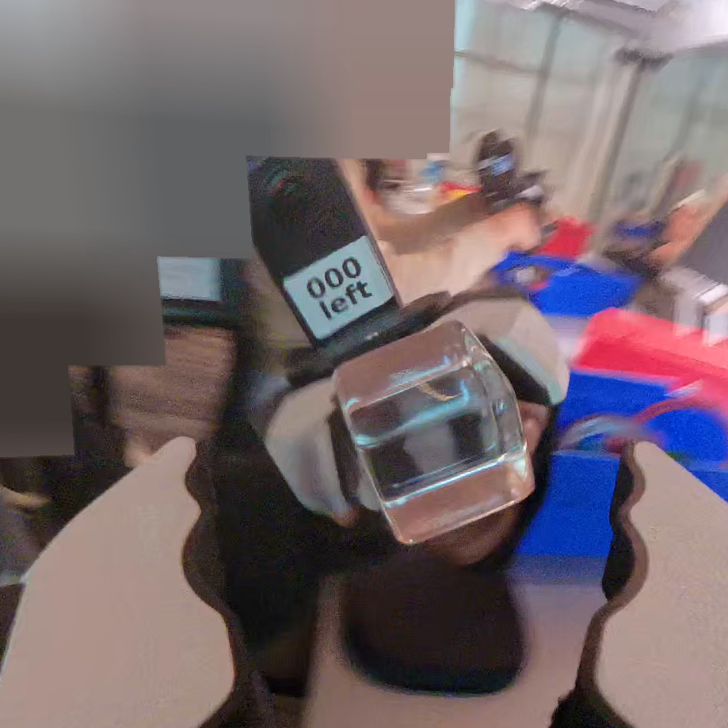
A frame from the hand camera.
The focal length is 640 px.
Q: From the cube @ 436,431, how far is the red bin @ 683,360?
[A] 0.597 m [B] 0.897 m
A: B
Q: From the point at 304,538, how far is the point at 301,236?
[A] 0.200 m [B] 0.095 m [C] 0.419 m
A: A
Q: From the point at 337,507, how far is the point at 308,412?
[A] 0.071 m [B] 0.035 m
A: B
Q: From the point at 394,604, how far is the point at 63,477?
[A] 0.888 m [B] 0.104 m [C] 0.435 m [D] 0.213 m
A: D
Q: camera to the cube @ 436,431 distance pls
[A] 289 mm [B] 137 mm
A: B
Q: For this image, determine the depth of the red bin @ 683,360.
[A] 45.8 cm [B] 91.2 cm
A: B
